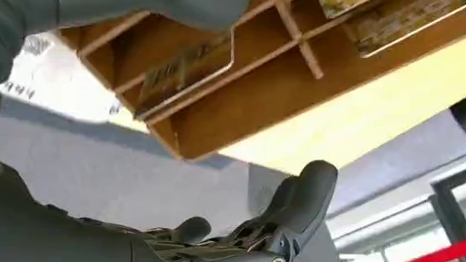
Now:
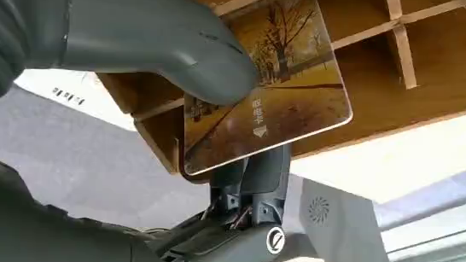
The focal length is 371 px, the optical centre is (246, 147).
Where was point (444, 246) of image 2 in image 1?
[384, 228]
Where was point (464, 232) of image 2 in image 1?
[401, 213]
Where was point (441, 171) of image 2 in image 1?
[362, 146]
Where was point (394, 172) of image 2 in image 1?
[323, 150]
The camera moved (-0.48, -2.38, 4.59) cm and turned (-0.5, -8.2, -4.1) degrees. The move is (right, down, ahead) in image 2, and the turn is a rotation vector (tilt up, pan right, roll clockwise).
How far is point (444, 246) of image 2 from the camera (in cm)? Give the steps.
In image 1: (384, 228)
Lens distortion: small
Without the rotation = (384, 228) rotated by (0.5, 8.2, 4.1) degrees = (441, 242)
Parallax in y = 242 - 246 = -4 px, too small to triangulate
Depth by eye: about 344.0 cm
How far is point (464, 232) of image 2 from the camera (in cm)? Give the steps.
In image 1: (401, 213)
Lens distortion: small
Without the rotation = (401, 213) rotated by (0.5, 8.2, 4.1) degrees = (462, 228)
Parallax in y = 228 - 232 = -4 px, too small to triangulate
Depth by eye: about 330.5 cm
